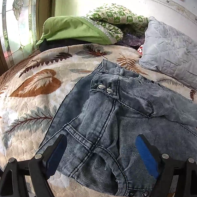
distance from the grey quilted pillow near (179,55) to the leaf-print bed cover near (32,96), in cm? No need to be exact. About 63 cm apart.
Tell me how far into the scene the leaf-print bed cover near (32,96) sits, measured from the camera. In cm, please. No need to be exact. Roughly 22 cm.
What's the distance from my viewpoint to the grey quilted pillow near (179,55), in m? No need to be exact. 0.36 m.
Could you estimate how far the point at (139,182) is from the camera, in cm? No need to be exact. About 10 cm from the camera.
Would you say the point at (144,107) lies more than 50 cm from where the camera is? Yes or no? No
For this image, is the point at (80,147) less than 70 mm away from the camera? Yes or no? No
